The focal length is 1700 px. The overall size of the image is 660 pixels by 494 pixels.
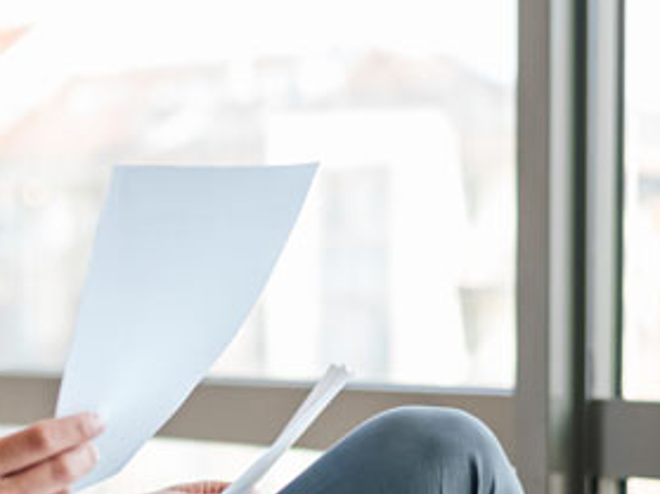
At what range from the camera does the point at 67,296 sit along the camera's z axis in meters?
2.83

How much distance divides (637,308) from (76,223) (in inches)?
42.6

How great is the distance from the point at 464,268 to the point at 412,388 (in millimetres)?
176

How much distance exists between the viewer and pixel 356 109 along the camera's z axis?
2433 mm

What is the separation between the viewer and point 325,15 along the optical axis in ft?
8.17

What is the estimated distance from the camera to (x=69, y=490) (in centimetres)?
109

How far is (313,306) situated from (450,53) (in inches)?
17.0

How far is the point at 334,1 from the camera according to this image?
97.6 inches

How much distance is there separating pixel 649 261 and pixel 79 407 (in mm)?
1169

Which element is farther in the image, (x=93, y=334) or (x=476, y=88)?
(x=476, y=88)

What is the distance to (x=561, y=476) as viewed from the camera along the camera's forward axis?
2.11 metres

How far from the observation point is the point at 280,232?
3.48 feet

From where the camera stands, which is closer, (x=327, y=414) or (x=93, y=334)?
(x=93, y=334)

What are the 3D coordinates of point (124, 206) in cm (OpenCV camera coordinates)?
(-13, -3, 109)

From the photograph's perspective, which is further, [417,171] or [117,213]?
[417,171]

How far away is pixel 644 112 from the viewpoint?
6.91 feet

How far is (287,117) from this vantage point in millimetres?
2530

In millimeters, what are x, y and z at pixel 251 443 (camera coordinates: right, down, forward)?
(-115, 290, 2495)

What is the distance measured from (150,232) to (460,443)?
1.28 feet

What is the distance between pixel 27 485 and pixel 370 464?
36 centimetres

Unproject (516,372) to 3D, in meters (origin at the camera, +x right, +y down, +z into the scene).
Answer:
(0.23, 0.16, 2.13)
